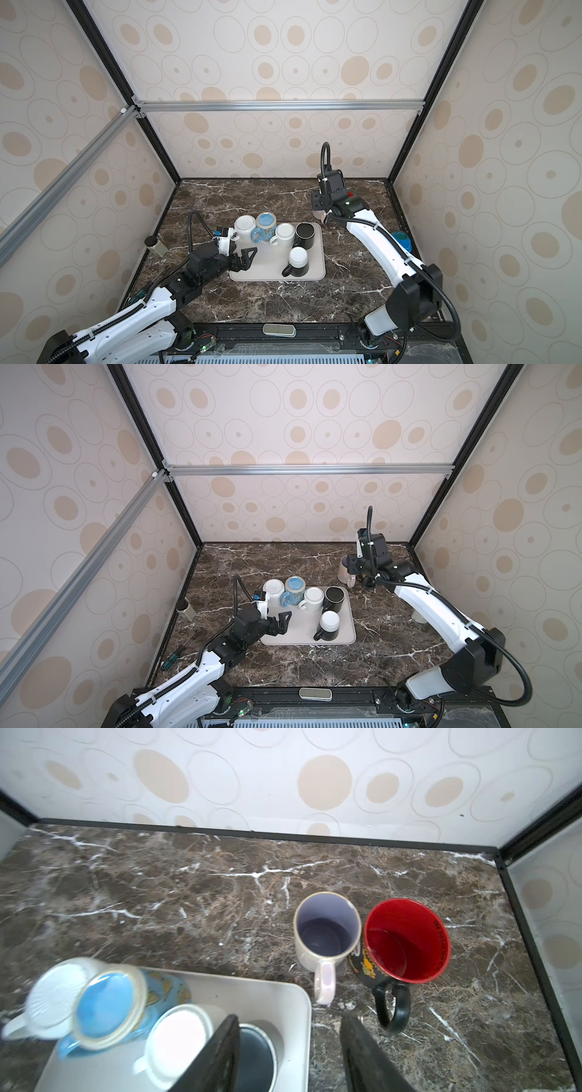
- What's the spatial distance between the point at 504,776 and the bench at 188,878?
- 604 millimetres
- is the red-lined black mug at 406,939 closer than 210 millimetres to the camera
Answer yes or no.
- no
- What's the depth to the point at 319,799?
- 424 millimetres
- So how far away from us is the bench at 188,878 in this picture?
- 434 millimetres
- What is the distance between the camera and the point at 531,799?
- 368 millimetres
